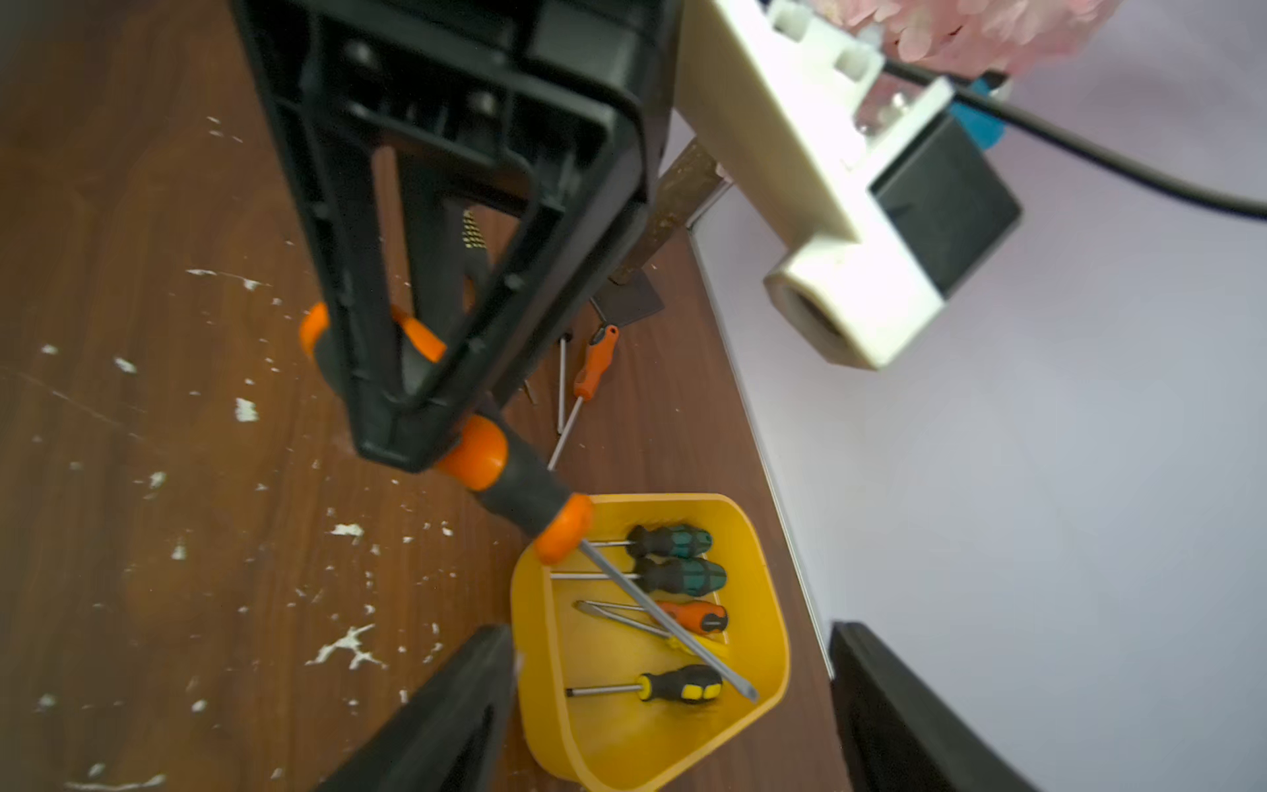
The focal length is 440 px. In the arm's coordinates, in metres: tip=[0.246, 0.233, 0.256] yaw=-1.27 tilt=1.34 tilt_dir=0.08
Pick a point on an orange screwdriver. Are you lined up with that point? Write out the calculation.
Orange screwdriver: at (600, 348)
Going straight down, the gripper lands at: (332, 779)
Offset right in the picture ≈ 0.092 m
Offset up in the picture ≈ 0.358 m
Picture right, in the arm's axes = (cos(yaw), sin(yaw)) = (cos(-1.27), sin(-1.27)) = (0.296, -0.955)
Picture up, in the arm's axes = (-sin(yaw), cos(yaw)) = (0.955, 0.296)
Move = offset right × picture right + offset up × picture up = 0.092 × (0.296, -0.955) + 0.358 × (0.955, 0.296) = (0.369, 0.018) m
New position = tip + move = (0.246, 0.233) + (0.369, 0.018) = (0.615, 0.251) m
Length of the move = √(0.369² + 0.018²) = 0.369 m
Lined up (within 0.02 m)? 0.369 ≥ 0.02, so no
